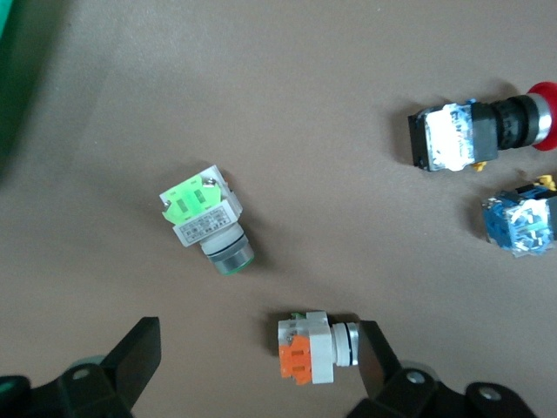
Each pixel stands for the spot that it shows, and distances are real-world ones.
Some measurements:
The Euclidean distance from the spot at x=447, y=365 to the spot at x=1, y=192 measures 34 cm.
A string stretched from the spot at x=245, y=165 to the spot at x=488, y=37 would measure 16 cm.
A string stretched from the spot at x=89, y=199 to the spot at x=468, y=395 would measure 23 cm.
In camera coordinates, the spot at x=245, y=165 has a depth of 22 cm.
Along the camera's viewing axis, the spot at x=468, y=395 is 10 cm out.
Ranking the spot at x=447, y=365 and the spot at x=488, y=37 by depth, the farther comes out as the spot at x=447, y=365.
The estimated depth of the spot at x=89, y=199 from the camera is 22 cm.
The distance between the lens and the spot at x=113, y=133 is 21 cm.
